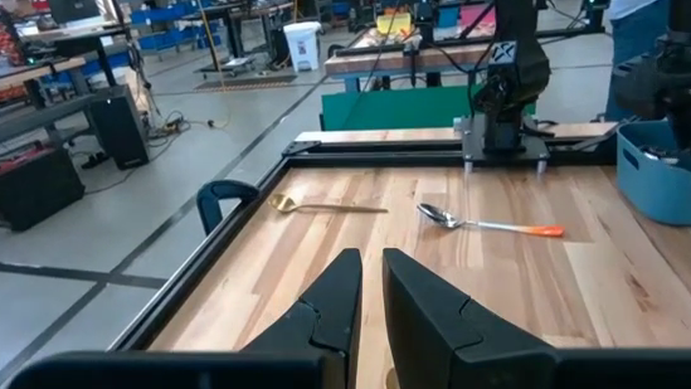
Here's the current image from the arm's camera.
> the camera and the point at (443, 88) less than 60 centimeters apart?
No.
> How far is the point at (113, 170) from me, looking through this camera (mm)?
~3280 millimeters.
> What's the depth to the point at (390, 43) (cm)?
~182.5 centimeters.
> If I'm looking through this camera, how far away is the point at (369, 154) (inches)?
~28.3 inches.
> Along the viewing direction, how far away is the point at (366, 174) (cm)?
~68.3 centimeters.
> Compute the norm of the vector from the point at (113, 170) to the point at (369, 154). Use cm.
~321.5 centimeters.
